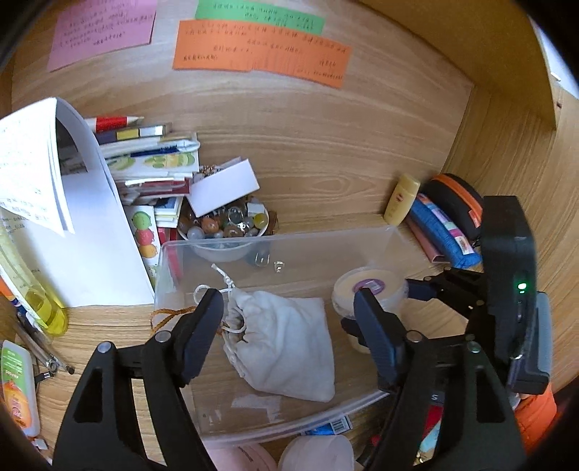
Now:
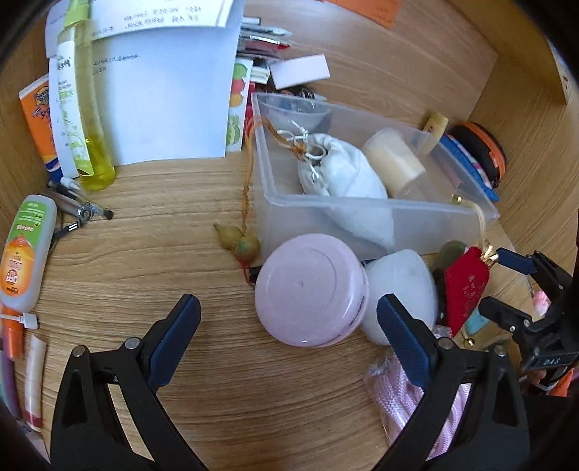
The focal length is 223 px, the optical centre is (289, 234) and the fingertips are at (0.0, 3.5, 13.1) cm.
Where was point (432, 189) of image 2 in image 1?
[397, 294]
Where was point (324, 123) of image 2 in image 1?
[258, 247]
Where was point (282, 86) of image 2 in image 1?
[203, 212]
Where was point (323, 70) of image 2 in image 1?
[250, 182]
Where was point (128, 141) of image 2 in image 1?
[69, 288]
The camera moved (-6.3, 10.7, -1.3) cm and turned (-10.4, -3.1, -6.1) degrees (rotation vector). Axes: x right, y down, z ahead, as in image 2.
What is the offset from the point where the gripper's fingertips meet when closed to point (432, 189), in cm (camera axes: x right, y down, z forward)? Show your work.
Match in image 1: (397, 294)
Lens distortion: too large to triangulate
Estimated depth ≈ 26.6 cm
Right of the camera ≈ 20.5 cm
Down from the camera ≈ -6.4 cm
Offset = (right, down, depth) − fingertips = (20.5, -6.4, 26.6) − (0.0, 3.5, 13.1) = (20.5, -9.9, 13.5) cm
Is that point where the fingertips would close? no
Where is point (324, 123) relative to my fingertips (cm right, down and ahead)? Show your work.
Match in image 1: (258, 247)
Lens distortion: too large to triangulate
Estimated depth ≈ 23.4 cm
Right of the camera ≈ 4.0 cm
Down from the camera ≈ -12.9 cm
Offset = (right, down, depth) − fingertips = (4.0, -12.9, 23.4) − (0.0, 3.5, 13.1) = (4.0, -16.4, 10.3) cm
Is that point where the fingertips would close? no
